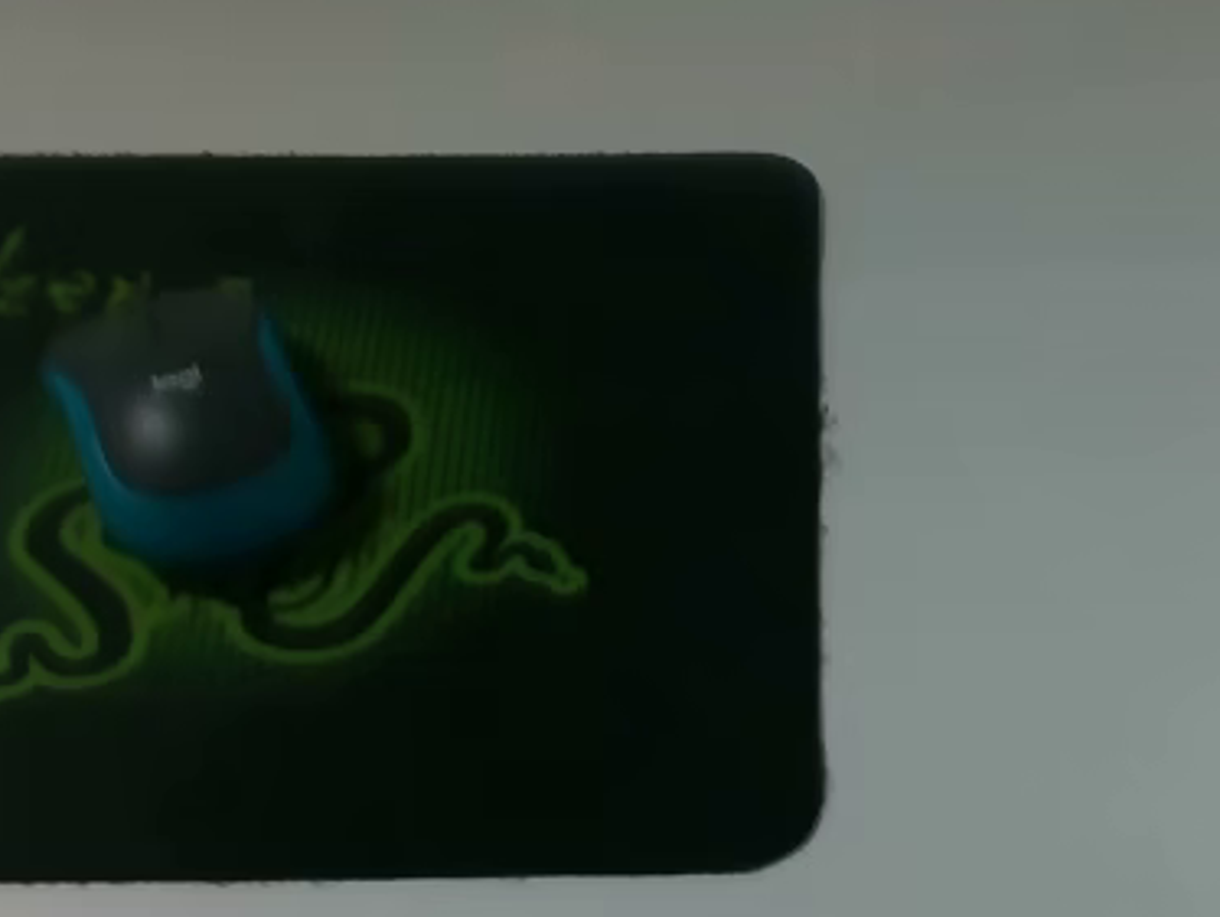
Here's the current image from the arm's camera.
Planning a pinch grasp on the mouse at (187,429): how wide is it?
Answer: 0.053 m
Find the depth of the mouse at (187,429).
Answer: 0.453 m
